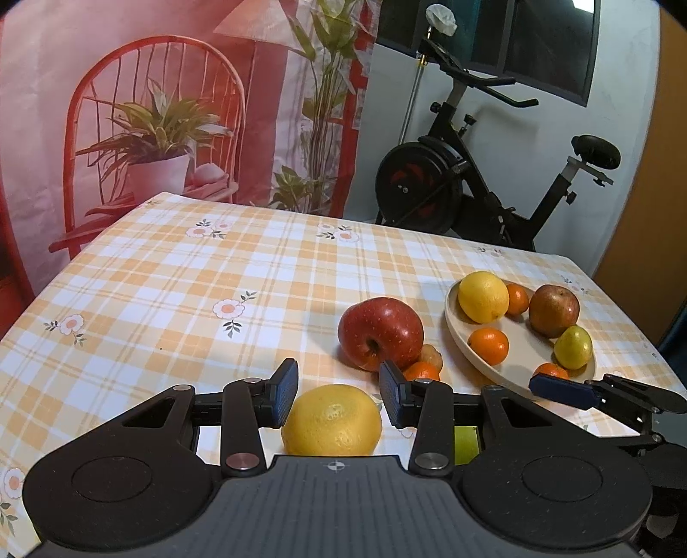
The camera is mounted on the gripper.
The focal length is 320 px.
hey which is further back, the point at (208, 350) or the point at (421, 145)
1. the point at (421, 145)
2. the point at (208, 350)
Answer: 1. the point at (421, 145)
What's the depth to the point at (187, 253)?
1. 24 inches
2. 14 inches
3. 40 inches
Answer: 2. 14 inches
Is the point at (203, 433) set back farther from the camera than the point at (171, 396)?
1. No
2. Yes
Answer: 2. Yes
Who's farther from the camera here, the point at (289, 333) or the point at (510, 185)?
1. the point at (289, 333)
2. the point at (510, 185)
Answer: 2. the point at (510, 185)
